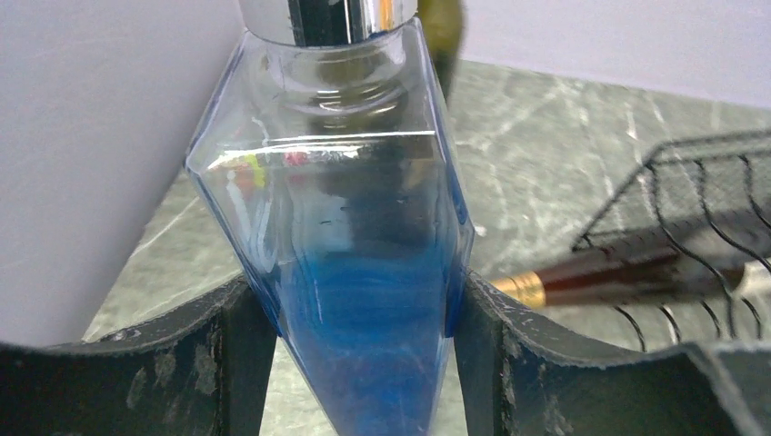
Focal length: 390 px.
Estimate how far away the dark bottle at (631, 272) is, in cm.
31.8
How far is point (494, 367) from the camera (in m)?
0.091
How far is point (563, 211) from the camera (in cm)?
41.3
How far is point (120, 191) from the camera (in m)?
0.370
